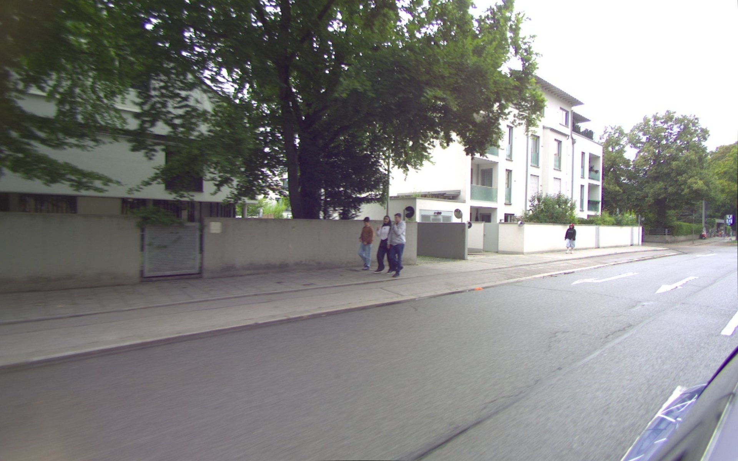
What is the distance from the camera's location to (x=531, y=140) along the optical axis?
90.0ft

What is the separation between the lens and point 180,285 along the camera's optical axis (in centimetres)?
832

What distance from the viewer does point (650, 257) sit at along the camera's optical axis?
2123cm

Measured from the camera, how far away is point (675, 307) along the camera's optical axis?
7246 mm

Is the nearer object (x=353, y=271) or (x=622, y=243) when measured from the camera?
(x=353, y=271)

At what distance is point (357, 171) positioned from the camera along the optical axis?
11.8 m

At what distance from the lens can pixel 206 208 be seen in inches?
845

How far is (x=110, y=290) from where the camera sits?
758 cm

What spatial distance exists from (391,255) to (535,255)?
10.8 metres

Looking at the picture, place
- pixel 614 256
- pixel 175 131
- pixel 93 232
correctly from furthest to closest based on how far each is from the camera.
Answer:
pixel 614 256 > pixel 93 232 > pixel 175 131

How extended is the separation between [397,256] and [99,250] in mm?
7228

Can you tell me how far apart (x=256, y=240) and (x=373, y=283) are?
3320 millimetres

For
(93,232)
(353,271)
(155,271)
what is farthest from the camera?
(353,271)

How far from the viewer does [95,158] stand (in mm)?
16699

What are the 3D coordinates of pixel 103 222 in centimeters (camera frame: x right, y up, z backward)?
(-545, 8, -799)

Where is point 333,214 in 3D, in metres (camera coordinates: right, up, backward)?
(-0.97, 0.36, -12.05)

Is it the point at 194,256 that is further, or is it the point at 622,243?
the point at 622,243

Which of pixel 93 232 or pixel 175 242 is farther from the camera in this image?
pixel 175 242

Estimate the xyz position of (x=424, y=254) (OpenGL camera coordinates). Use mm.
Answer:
(2843, -1308, -17962)

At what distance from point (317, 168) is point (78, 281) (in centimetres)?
605

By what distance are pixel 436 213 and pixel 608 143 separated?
3688cm

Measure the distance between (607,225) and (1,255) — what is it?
3244 cm

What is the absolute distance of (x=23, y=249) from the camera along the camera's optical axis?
7174mm
